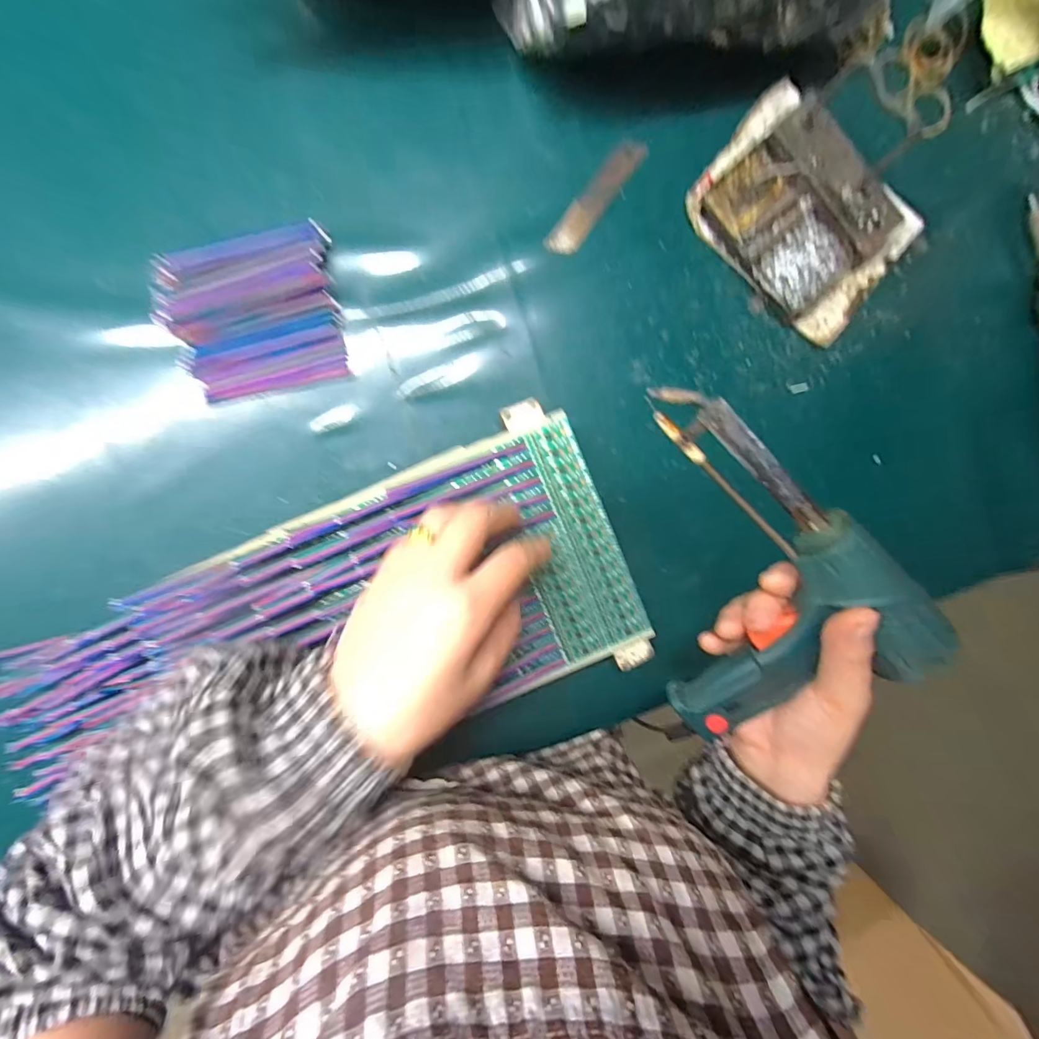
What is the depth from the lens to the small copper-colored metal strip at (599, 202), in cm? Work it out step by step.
Opposite edges: (637, 142), (555, 254)
Physical size across the line of sight ≈ 9.7 cm
Size in the image = √((637 − 555)² + (254 − 142)²) = 139 px
Focal length ≈ 460 px
Distance from the camera = focal length × physical size ÷ size in the image = 460 × 9.7 ÷ 139 = 32.1 cm
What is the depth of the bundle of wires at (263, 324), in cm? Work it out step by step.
Opposite edges: (154, 319), (331, 280)
Physical size across the line of sight ≈ 11.7 cm
Size in the image = √((331 − 154)² + (319 − 280)²) = 181 px
Distance from the camera = focal length × physical size ÷ size in the image = 460 × 11.7 ÷ 181 = 29.7 cm
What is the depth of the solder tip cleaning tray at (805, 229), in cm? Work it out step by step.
Opposite edges: (723, 147), (883, 279)
Physical size across the line of sight ≈ 14.8 cm
Size in the image = √((883 − 723)² + (279 − 147)²) = 207 px
Distance from the camera = focal length × physical size ÷ size in the image = 460 × 14.8 ÷ 207 = 32.9 cm
